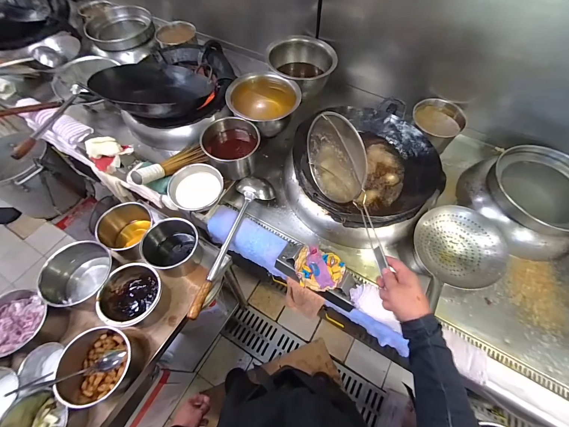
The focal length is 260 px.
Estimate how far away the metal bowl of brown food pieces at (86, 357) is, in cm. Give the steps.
Edges: (91, 328), (91, 406)
True span parallel to the image plane ≈ 19.0 cm
Span in pixels = 406 − 328 = 78 px
Distance from the camera = focal length × true span / span in pixels = 260 × 19.0 / 78 = 63.3 cm
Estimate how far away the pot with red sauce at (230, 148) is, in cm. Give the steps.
Edges: (231, 116), (231, 180)
True span parallel to the image plane ≈ 22.1 cm
Span in pixels = 180 − 116 = 64 px
Distance from the camera = focal length × true span / span in pixels = 260 × 22.1 / 64 = 89.8 cm
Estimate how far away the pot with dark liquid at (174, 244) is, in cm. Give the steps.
Edges: (139, 249), (202, 249)
True span parallel to the image plane ≈ 19.0 cm
Span in pixels = 202 − 139 = 63 px
Distance from the camera = focal length × true span / span in pixels = 260 × 19.0 / 63 = 78.4 cm
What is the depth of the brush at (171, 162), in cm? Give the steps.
Edges: (127, 181), (203, 151)
True span parallel to the image plane ≈ 27.6 cm
Span in pixels = √((203 − 127)² + (181 − 151)²) = 82 px
Distance from the camera = focal length × true span / span in pixels = 260 × 27.6 / 82 = 87.5 cm
